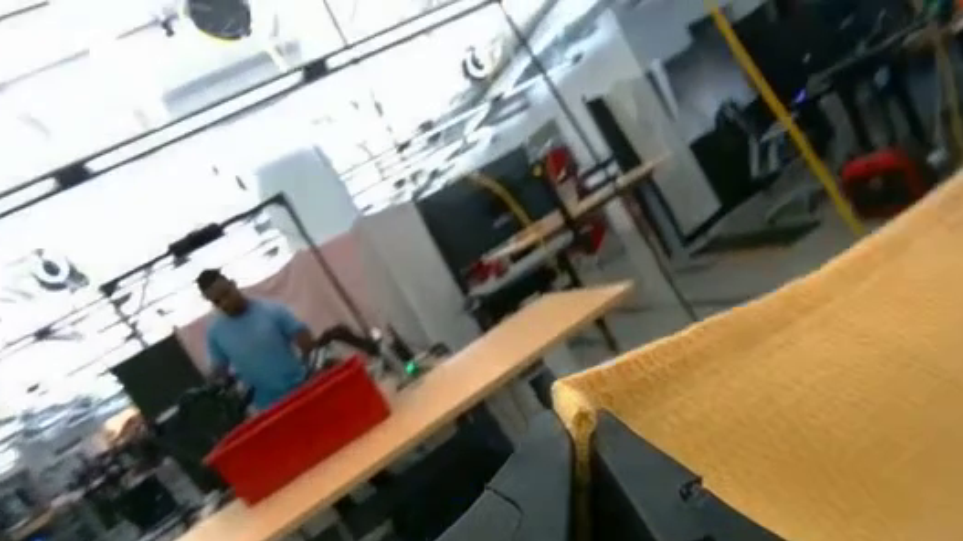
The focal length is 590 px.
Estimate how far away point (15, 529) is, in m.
3.013
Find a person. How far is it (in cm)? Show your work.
Location: (256, 339)
Edge pixels: (212, 366), (278, 303)
Apparent span = √((278 - 212)² + (366 - 303)²) = 91 px
Physical span ≈ 46.6 cm
Distance from the camera = focal length × physical span / apparent span = 590 × 46.6 / 91 = 302.1 cm
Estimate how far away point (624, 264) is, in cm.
430.9
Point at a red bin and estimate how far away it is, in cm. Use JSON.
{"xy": [300, 424], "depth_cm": 188.5}
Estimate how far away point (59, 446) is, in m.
3.063
